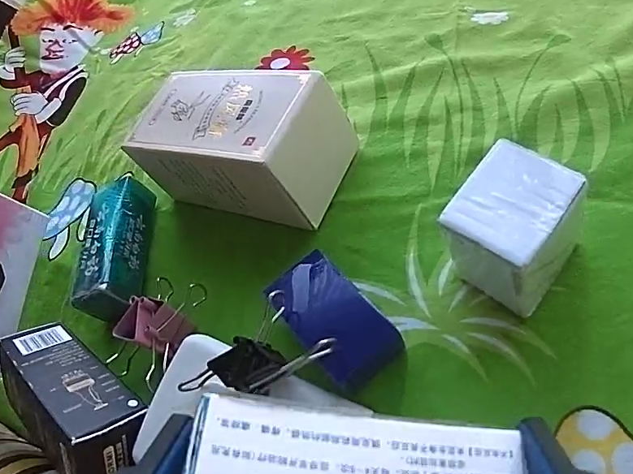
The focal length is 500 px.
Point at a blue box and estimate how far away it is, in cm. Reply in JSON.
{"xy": [339, 322], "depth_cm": 17.4}
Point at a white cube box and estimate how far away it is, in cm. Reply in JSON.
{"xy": [513, 225], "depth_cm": 14.7}
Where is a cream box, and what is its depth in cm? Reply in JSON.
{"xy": [245, 148], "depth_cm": 18.7}
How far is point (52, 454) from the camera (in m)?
0.178
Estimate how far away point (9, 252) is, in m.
0.209
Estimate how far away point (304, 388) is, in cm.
17.8
